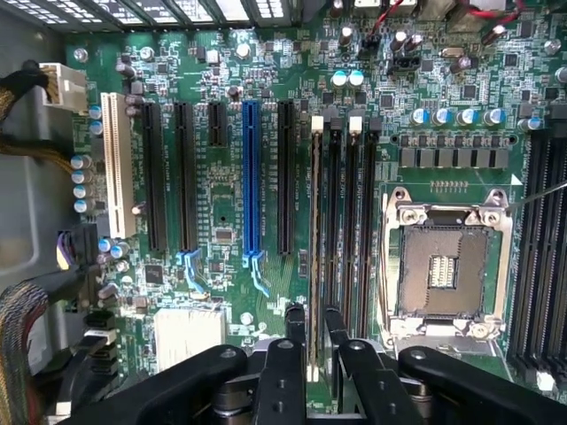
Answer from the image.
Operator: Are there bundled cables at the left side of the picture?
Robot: Yes, there are.
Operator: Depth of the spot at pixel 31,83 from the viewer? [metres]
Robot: 0.163 meters
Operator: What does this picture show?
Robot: A black robotic gripper is positioned over a computer motherboard with expansion slots, memory slots and a processor socket.
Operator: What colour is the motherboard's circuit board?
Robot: The circuit board is green.
